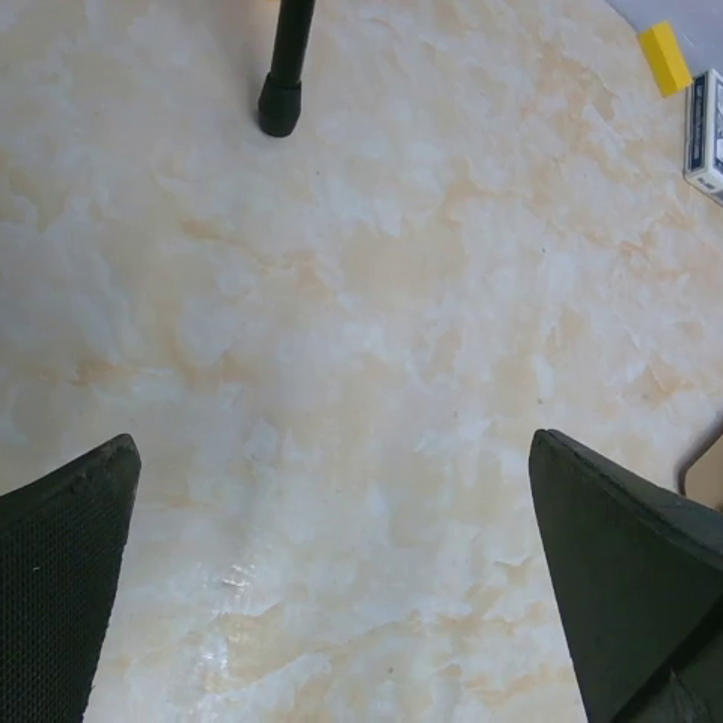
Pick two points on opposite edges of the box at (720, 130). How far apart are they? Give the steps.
Actual span: about 10.0 cm
Endpoints: (720, 76), (720, 204)
Apparent span = 204 - 76 = 128 px
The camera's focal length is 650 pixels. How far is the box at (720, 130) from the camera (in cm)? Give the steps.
Depth = focal length * actual span / apparent span = 650 * 10.0 / 128 = 50.8 cm
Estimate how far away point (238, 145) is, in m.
0.285
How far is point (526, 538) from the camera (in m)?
0.346
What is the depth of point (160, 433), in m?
0.250
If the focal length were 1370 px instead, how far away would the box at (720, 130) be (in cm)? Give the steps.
Depth = focal length * actual span / apparent span = 1370 * 10.0 / 128 = 107.0 cm
